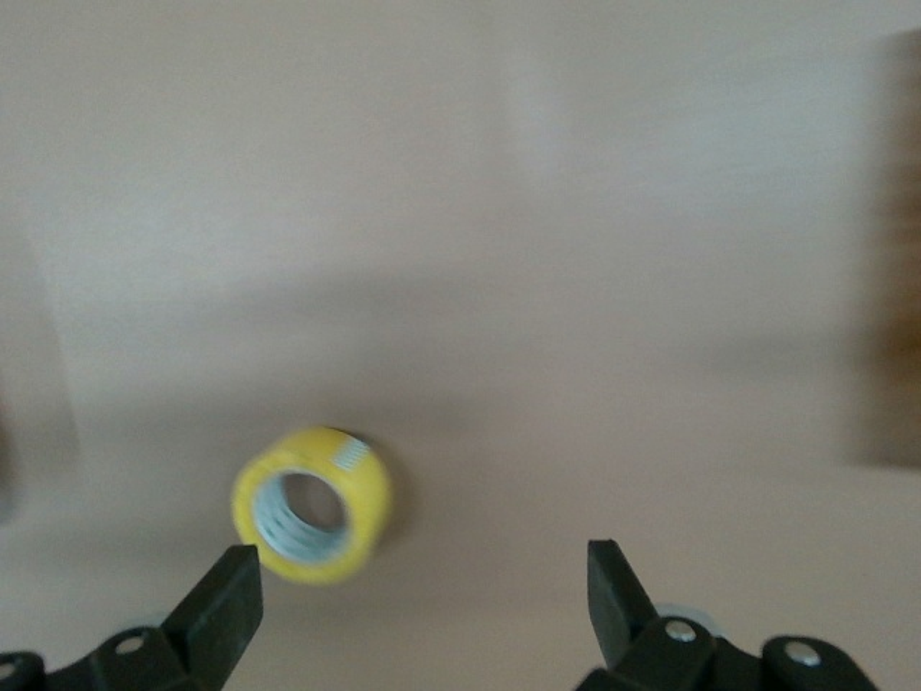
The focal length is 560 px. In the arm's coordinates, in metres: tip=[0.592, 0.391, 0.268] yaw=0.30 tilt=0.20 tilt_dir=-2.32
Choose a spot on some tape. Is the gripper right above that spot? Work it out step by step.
Tape: pixel (312, 504)
Going straight down, the gripper lands at: (505, 356)
Error right in the image ≈ -0.145 m
Error up in the image ≈ -0.113 m
Image right, in the arm's axes = (cos(yaw), sin(yaw)) = (cos(0.30), sin(0.30)) = (0.955, 0.296)
Image up, in the arm's axes = (-sin(yaw), cos(yaw)) = (-0.296, 0.955)
Move = error right · image right + error up · image up = -0.145 · (0.955, 0.296) + (-0.113) · (-0.296, 0.955) = (-0.105, -0.151) m
New position = tip + move = (0.592, 0.391) + (-0.105, -0.151) = (0.487, 0.240) m
Length of the move = √((-0.105)² + (-0.151)²) = 0.184 m
Lined up (within 0.02 m)? 0.184 ≥ 0.02, so no
